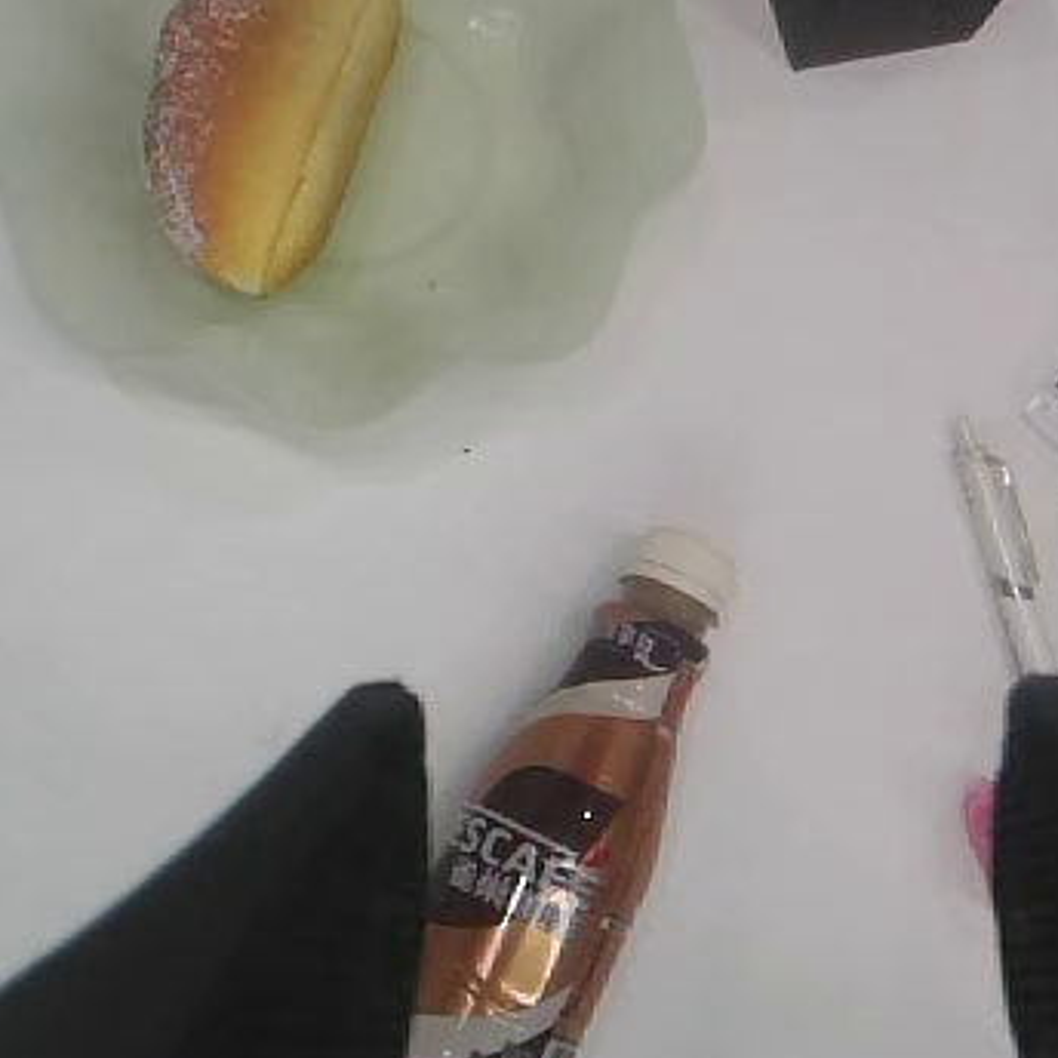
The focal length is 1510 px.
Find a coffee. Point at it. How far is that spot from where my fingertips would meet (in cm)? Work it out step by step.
Where the fingertips would meet: pixel (718, 788), depth: about 12.0 cm
Coffee: pixel (561, 838), depth: about 40.6 cm
Ahead = object depth - fingertip depth = 40.6 - 12.0 = 28.6 cm
Right of the fingertips: about -3.7 cm
Down from the fingertips: about 8.9 cm
Total distance = sqrt(ahead^2 + right^2 + down^2) = sqrt(28.6^2 + (-3.7)^2 + 8.9^2) = 30.2 cm
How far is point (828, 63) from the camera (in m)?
0.541
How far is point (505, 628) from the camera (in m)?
0.469
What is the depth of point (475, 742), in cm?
45.9
